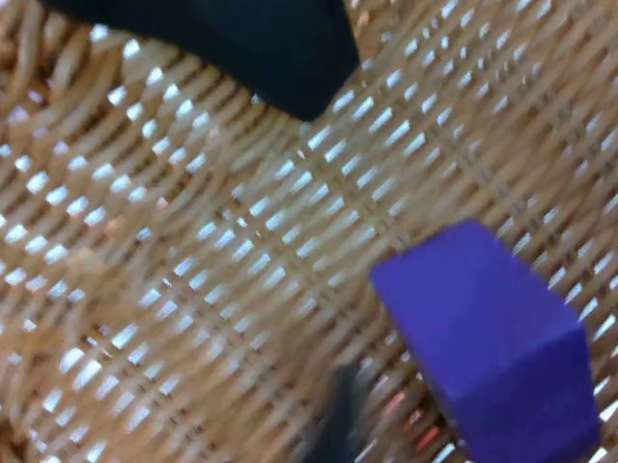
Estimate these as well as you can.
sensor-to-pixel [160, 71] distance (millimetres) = 141
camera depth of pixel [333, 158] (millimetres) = 157
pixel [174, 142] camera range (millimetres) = 150
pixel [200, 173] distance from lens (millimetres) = 154
